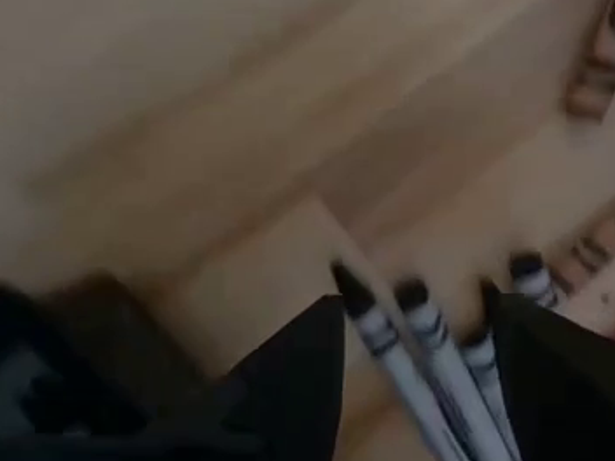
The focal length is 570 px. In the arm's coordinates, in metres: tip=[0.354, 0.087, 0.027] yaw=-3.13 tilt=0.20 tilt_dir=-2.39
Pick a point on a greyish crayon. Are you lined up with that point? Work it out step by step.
Greyish crayon: at (376, 329)
Spot straight below the gripper: (398, 274)
Offset right in the picture: about -0.006 m
Offset up in the picture: about -0.013 m
Picture right, in the arm's axes = (cos(yaw), sin(yaw)) = (cos(-3.13), sin(-3.13)) = (-1.000, -0.012)
Picture up, in the arm's axes = (-sin(yaw), cos(yaw)) = (0.012, -1.000)
Move = offset right * picture right + offset up * picture up = -0.006 * (-1.000, -0.012) + (-0.013) * (0.012, -1.000) = (0.006, 0.013) m
Goal = tip + move = (0.354, 0.087) + (0.006, 0.013) = (0.360, 0.100) m
Distance to move = sqrt(0.006^2 + 0.013^2) = 0.014 m
Lined up (within 0.02 m)? 0.014 < 0.02, so yes
